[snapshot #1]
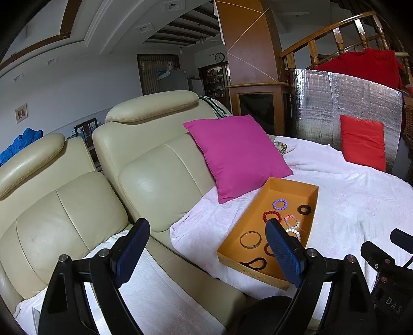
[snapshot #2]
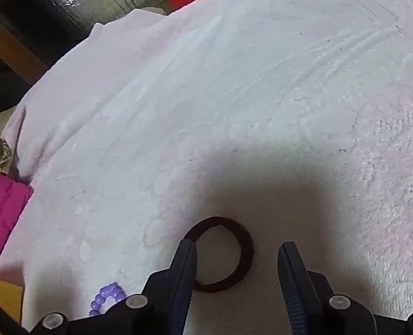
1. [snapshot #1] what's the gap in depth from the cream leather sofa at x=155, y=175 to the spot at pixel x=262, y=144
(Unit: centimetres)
11.2 centimeters
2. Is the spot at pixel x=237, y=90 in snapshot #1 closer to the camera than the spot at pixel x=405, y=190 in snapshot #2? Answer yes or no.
No
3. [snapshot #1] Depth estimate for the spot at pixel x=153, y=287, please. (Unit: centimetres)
31.3 centimeters
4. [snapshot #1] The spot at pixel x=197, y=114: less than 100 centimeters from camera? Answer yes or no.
Yes
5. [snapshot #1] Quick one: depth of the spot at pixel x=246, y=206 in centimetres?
55.3 centimeters
